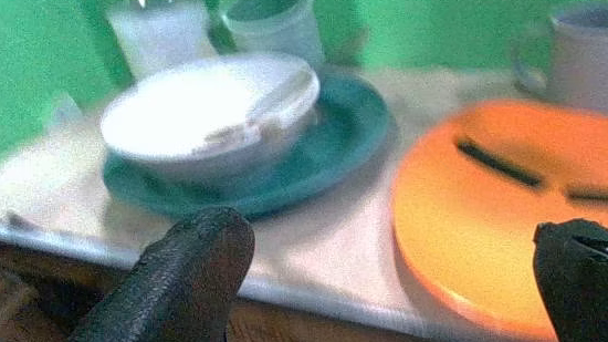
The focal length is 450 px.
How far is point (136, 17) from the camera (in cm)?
43.4
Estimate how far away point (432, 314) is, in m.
0.23
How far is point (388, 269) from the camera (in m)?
0.26
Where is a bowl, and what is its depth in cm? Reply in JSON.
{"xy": [205, 121], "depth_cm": 35.6}
